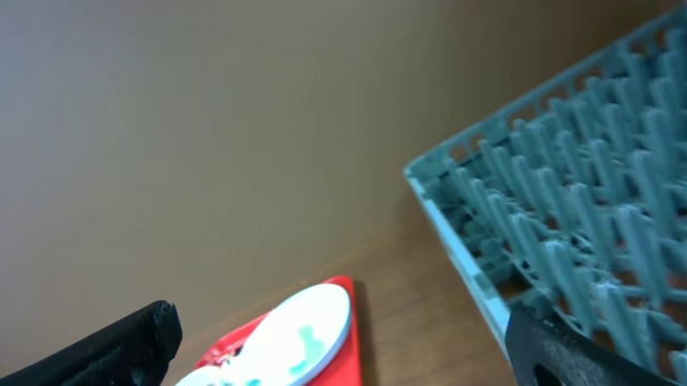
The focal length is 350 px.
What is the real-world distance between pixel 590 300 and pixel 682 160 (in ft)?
0.705

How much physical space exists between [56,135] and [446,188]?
2.162 feet

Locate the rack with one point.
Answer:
(568, 214)

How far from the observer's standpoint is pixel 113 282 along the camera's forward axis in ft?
2.226

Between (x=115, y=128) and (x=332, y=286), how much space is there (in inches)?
17.72

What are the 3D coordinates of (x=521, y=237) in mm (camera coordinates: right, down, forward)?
(156, 39, 299)

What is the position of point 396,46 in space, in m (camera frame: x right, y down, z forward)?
(0.089, -0.228, 0.545)

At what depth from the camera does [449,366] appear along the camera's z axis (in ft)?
1.055

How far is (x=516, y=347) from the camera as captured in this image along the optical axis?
89 millimetres

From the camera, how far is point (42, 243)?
25.64 inches

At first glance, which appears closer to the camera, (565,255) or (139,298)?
(565,255)

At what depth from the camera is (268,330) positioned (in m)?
0.535

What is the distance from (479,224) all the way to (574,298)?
18.6 centimetres

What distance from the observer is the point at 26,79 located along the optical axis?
0.559 meters

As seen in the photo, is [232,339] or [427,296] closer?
[427,296]

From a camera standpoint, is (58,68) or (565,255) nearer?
(565,255)

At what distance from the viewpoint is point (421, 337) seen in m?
0.372

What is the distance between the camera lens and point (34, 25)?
0.535m
